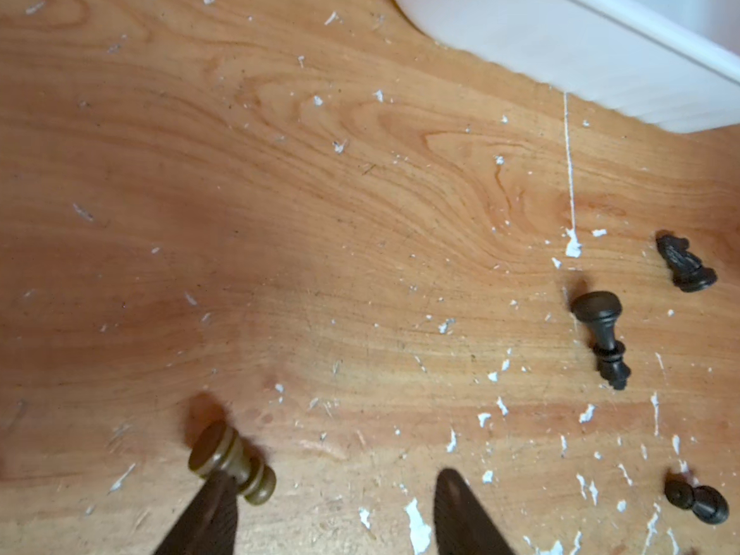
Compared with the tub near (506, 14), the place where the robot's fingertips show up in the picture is lower.
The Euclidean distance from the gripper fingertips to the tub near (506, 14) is 147 mm.
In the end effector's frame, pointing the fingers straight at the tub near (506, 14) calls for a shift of 59 mm to the right and 89 mm up.
